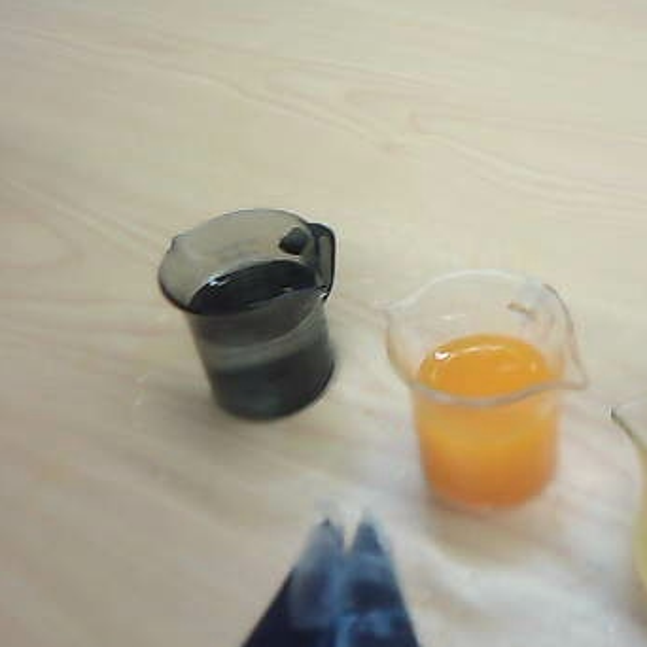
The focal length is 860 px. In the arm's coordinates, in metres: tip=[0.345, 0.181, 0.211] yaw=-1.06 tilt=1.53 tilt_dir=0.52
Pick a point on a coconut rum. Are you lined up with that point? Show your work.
Coconut rum: at (262, 345)
Going straight down, the gripper lands: below the picture
Offset right in the picture ≈ -0.065 m
Offset up in the picture ≈ 0.169 m
Picture right, in the arm's axes = (cos(yaw), sin(yaw)) = (cos(-1.06), sin(-1.06)) = (0.489, -0.872)
Picture up, in the arm's axes = (-sin(yaw), cos(yaw)) = (0.872, 0.489)
Move = offset right × picture right + offset up × picture up = -0.065 × (0.489, -0.872) + 0.169 × (0.872, 0.489) = (0.116, 0.139) m
Target = tip + move = (0.345, 0.181) + (0.116, 0.139) = (0.461, 0.320) m
Distance to move = √(0.116² + 0.139²) = 0.181 m
Lined up (within 0.02 m)? 0.181 ≥ 0.02, so no
